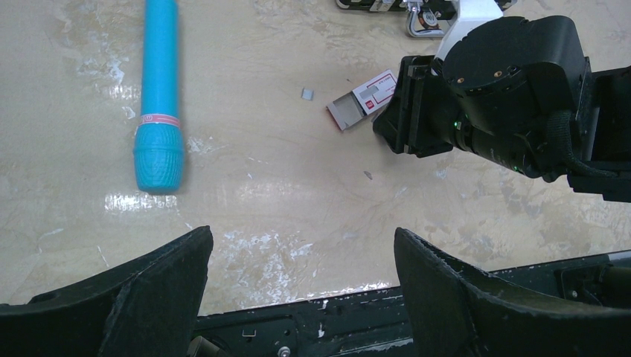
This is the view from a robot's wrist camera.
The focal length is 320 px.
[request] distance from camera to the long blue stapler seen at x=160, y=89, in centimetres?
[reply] around 31 centimeters
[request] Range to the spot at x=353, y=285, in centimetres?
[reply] around 38 centimeters
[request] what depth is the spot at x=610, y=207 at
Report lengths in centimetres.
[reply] around 55 centimeters
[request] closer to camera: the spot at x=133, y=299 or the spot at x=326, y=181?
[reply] the spot at x=133, y=299
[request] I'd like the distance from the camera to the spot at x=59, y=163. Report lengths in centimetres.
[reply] around 30 centimeters
